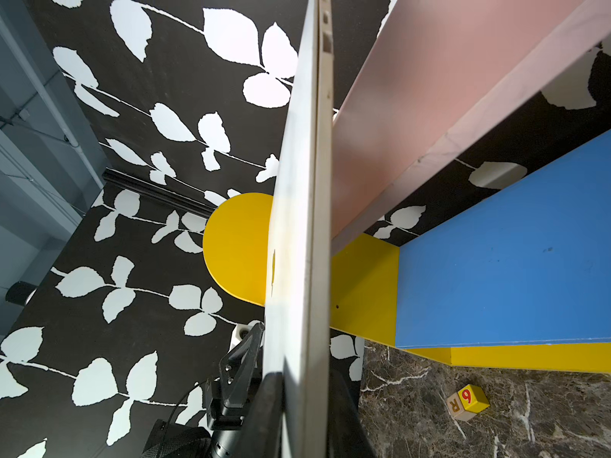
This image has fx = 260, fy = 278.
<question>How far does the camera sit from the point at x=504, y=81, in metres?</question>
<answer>Maybe 0.084 m.</answer>
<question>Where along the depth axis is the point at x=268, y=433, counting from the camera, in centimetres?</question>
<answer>Depth: 6.4 cm.</answer>
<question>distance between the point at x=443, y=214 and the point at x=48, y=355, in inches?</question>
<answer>It's about 39.5 in.</answer>
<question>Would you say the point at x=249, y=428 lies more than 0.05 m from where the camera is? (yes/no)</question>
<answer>yes</answer>
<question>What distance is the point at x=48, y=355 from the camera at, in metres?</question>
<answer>Depth: 0.599 m.</answer>
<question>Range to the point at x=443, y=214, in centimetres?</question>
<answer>Roughly 61.6 cm from the viewpoint.</answer>
